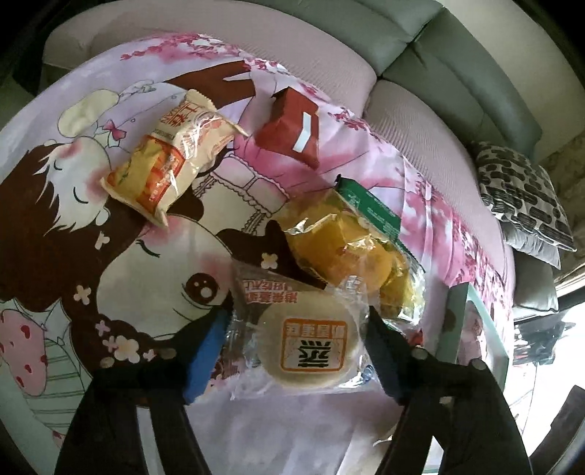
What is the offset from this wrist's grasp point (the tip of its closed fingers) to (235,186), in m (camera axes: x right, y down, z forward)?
(-0.041, -0.082, 0.025)

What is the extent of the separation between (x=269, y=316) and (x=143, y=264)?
0.084 metres

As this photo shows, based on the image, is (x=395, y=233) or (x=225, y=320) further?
(x=395, y=233)

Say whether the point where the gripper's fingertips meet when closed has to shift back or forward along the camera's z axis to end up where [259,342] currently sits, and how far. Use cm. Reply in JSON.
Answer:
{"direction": "back", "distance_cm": 3.5}

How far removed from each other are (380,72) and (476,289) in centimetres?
80.0

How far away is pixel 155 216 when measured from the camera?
112 mm

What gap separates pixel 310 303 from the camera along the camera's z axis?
0.311ft

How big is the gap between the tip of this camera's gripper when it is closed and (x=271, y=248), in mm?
46

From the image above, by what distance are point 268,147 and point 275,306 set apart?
14.0 centimetres

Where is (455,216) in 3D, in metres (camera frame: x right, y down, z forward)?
(0.282, -0.060, 0.309)

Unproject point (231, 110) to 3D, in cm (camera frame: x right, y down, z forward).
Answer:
(-5.4, -12.7, 16.7)

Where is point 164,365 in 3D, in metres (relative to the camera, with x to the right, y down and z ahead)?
(-0.045, 0.040, 0.063)

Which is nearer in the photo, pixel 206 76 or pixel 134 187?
pixel 134 187

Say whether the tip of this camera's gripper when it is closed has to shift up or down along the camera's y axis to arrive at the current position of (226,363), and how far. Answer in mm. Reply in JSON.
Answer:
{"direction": "down", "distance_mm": 32}

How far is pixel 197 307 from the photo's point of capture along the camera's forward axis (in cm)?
12.2

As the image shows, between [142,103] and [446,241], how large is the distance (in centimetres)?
38.6

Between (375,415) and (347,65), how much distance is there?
2.180ft

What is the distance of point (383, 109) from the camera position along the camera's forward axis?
0.388m

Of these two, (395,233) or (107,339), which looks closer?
(107,339)

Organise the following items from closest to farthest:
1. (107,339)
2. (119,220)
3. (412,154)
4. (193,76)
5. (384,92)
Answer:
(107,339) < (119,220) < (193,76) < (412,154) < (384,92)

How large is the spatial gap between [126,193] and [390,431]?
0.277 metres

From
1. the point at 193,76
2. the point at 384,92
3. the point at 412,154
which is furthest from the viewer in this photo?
the point at 384,92

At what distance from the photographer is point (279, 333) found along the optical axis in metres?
0.093

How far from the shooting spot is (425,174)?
33.4cm

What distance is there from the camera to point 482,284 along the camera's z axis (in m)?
0.298

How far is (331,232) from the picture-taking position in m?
0.120

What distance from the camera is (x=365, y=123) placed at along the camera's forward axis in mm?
272
